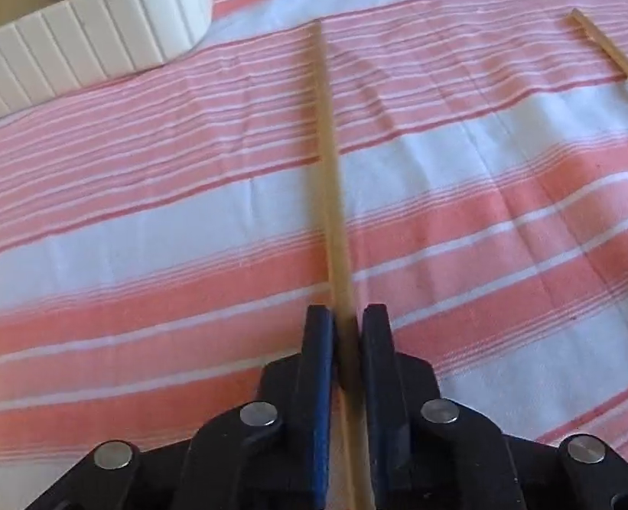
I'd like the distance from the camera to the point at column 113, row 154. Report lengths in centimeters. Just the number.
17.0
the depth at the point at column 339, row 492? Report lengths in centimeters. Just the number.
10.7
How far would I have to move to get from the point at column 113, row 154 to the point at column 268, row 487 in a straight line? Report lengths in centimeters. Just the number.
14.4
